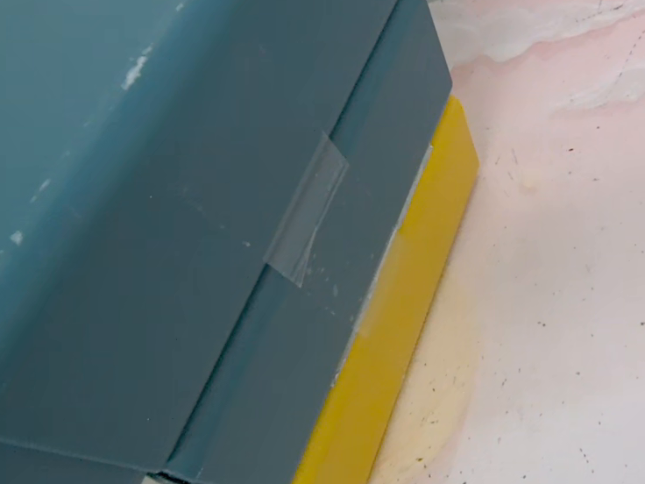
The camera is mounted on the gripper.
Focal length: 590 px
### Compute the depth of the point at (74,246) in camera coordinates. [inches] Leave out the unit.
6.2

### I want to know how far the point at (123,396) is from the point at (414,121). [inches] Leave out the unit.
6.4

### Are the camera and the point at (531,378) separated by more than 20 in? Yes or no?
No.

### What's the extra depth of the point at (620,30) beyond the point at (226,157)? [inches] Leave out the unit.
7.6

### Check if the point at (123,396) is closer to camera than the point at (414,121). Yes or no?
Yes.

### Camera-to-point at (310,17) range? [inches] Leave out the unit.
8.1

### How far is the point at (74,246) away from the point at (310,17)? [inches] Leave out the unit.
3.9

